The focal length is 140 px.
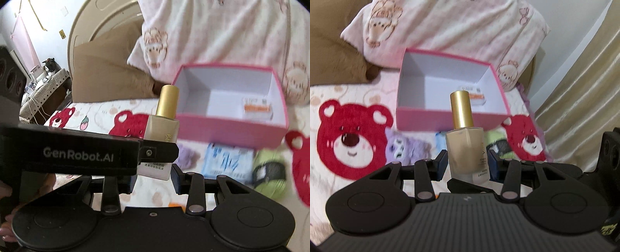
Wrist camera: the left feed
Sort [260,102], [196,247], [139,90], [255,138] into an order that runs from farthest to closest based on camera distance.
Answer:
1. [139,90]
2. [260,102]
3. [255,138]
4. [196,247]

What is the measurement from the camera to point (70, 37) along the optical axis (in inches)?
31.13

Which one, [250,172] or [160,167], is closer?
[160,167]

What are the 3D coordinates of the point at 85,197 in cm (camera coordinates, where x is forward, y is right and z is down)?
(6.8, -3.6, 3.3)

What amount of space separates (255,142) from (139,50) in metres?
0.485

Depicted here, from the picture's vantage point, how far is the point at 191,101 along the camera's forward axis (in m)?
0.469

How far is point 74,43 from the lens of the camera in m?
0.834

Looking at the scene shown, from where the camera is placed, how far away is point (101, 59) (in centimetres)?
60.4

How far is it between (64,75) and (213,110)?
1596 millimetres

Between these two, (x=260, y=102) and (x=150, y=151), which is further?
(x=260, y=102)

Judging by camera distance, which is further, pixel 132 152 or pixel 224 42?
pixel 224 42

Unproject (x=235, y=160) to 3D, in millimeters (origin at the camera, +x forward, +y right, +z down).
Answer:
(301, 195, 56)

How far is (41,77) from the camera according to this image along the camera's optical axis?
127.6 centimetres

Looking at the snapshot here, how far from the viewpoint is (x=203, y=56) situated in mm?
394

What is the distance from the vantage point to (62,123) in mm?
742

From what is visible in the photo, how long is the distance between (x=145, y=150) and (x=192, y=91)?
0.449 m

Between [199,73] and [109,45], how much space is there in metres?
0.444

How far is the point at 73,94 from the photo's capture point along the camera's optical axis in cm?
81.2

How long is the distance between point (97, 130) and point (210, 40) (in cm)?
53.1

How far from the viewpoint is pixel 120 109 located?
586 mm

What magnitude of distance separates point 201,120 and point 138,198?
0.240 meters

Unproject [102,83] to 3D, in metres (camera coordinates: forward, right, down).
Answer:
(0.628, -0.238, -0.250)

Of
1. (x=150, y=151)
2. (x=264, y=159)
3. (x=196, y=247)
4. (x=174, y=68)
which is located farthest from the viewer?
(x=174, y=68)
